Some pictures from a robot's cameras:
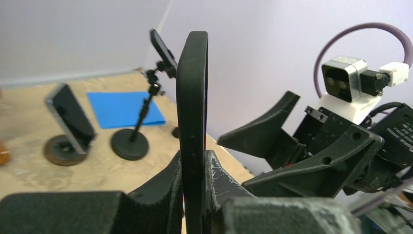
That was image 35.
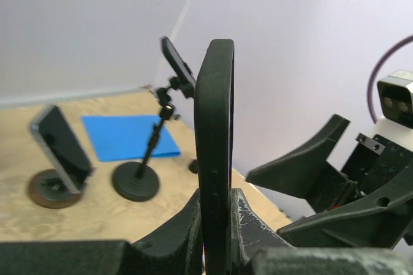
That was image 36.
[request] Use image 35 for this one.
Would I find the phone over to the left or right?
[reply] left
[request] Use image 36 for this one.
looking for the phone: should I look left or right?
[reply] left
